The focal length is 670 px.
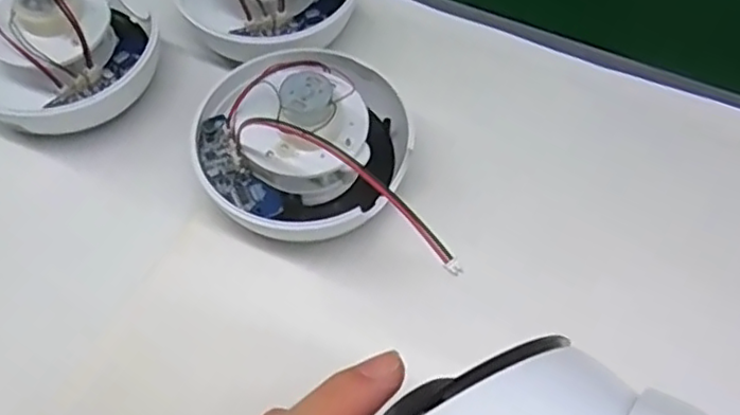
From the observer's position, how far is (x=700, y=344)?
1.220ft

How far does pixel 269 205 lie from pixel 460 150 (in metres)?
0.146

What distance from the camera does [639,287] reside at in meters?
0.393

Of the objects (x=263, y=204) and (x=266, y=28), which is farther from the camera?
(x=266, y=28)

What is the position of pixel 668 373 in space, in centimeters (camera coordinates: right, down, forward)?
(16.6, 9.3, 37.2)

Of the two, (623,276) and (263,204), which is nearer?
(263,204)

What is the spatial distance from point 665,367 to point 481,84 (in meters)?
0.196

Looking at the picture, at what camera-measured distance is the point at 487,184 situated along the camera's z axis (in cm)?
41.7

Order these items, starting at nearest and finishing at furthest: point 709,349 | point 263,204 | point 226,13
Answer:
point 263,204 < point 709,349 < point 226,13

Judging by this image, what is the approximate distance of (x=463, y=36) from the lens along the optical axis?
1.343 feet

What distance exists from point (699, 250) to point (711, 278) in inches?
0.69

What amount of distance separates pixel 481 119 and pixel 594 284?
0.398ft

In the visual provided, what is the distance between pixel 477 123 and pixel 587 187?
0.257 ft

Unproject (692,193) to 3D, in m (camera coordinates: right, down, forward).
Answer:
(0.190, -0.008, 0.394)

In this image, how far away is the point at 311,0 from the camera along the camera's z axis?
15.45 inches

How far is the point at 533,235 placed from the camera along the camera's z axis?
1.350ft

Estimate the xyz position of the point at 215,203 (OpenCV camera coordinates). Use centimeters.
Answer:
(-7.5, -0.2, 32.3)

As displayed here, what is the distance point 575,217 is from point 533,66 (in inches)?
3.82

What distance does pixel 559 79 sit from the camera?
0.412 m

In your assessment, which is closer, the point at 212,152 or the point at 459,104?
the point at 212,152

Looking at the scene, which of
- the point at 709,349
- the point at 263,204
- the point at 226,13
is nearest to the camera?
the point at 263,204

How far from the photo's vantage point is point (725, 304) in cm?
37.4

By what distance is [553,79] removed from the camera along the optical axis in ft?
1.353
